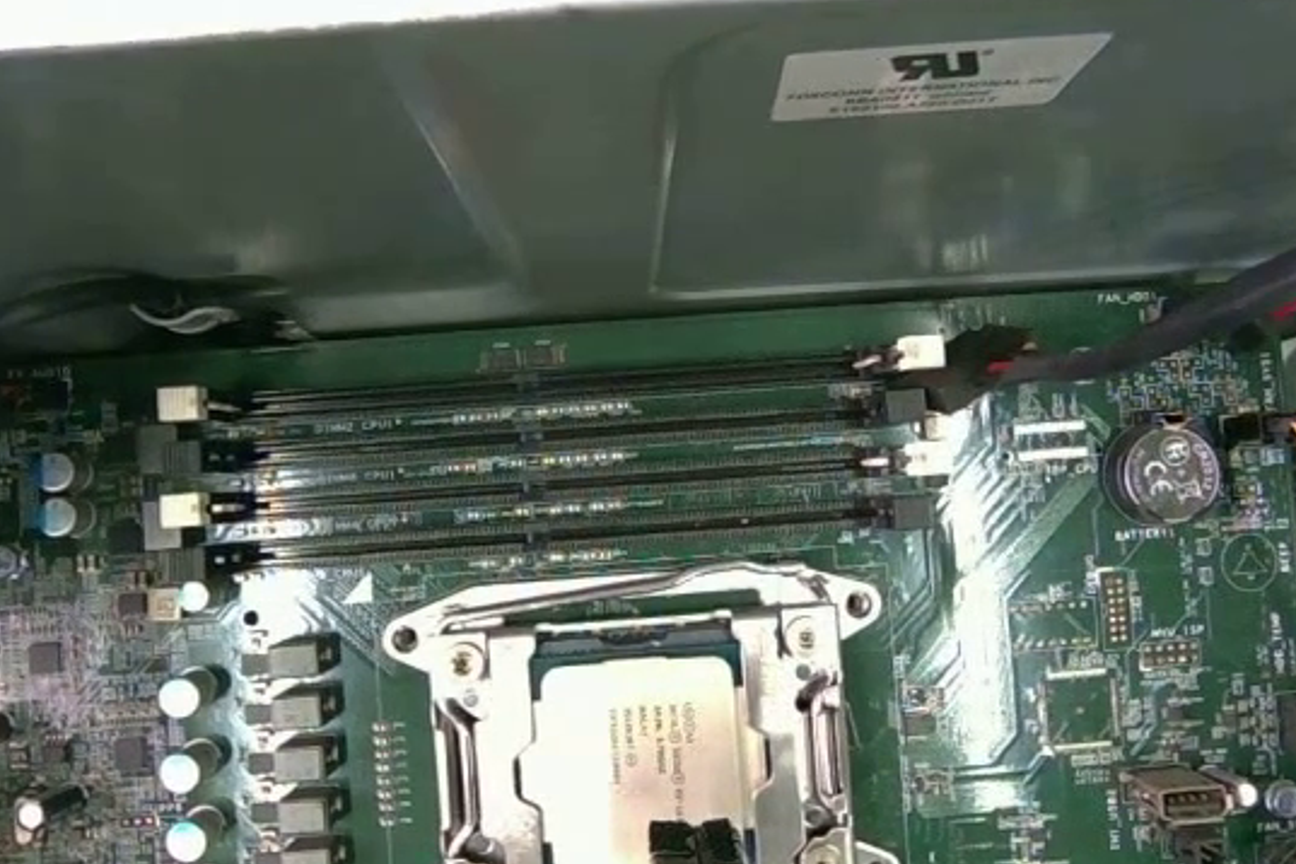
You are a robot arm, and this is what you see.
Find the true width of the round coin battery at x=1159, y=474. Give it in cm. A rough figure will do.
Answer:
Approximately 2 cm.
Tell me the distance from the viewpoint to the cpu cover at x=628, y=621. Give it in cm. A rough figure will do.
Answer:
Approximately 19 cm.
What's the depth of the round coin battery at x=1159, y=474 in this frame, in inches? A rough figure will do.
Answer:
Approximately 8 in.
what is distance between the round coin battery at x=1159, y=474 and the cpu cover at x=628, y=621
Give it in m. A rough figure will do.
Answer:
Approximately 0.11 m.
